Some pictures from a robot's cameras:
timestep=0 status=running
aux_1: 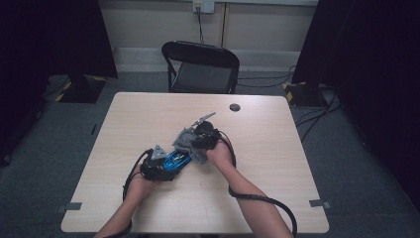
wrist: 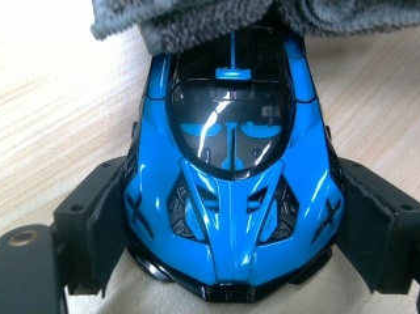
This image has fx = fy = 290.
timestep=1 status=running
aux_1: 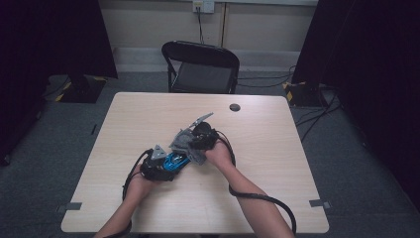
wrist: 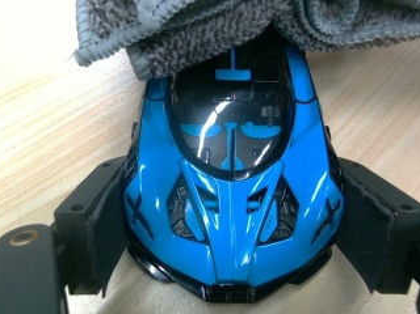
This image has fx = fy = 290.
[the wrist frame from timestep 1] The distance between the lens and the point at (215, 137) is 8.3 cm.
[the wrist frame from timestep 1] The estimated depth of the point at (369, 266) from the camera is 6.9 cm.
